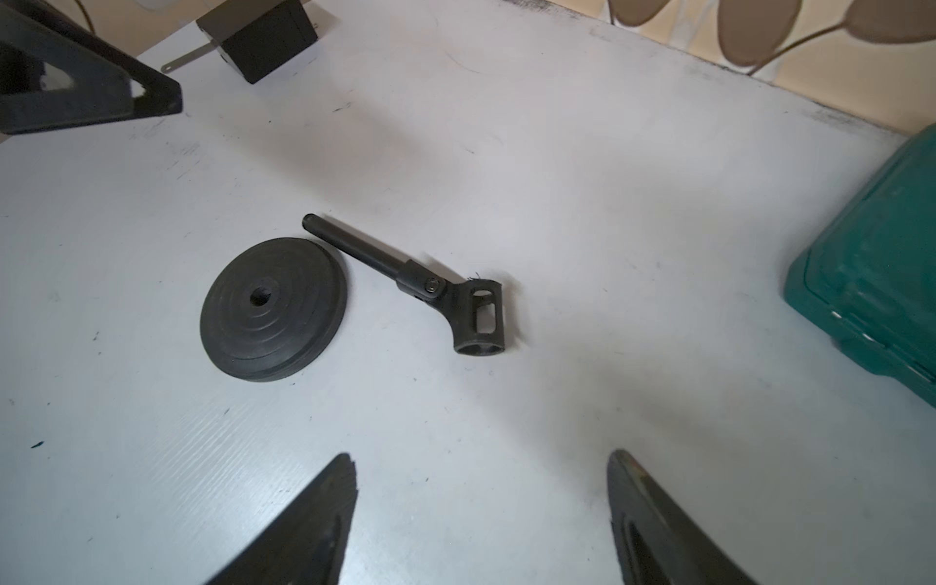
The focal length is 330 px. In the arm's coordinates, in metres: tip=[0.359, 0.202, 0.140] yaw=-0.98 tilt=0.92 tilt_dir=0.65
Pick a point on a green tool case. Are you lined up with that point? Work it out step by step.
Green tool case: pixel (863, 279)
Where the gripper would land if lowered vertically: (491, 466)
Gap right in the picture ≈ 0.217 m
Gap up in the picture ≈ 0.093 m
Picture right, in the arm's axes = (cos(yaw), sin(yaw)) = (cos(-0.98), sin(-0.98)) = (0.557, -0.830)
Picture up, in the arm's axes = (-sin(yaw), cos(yaw)) = (0.830, 0.557)
Move = gap right × picture right + gap up × picture up = 0.217 × (0.557, -0.830) + 0.093 × (0.830, 0.557) = (0.198, -0.128) m
Goal = tip + move = (0.359, 0.202) + (0.198, -0.128) = (0.557, 0.074) m
Length of the move = √(0.198² + (-0.128)²) = 0.236 m
Lined up (within 0.02 m)? 0.236 ≥ 0.02, so no
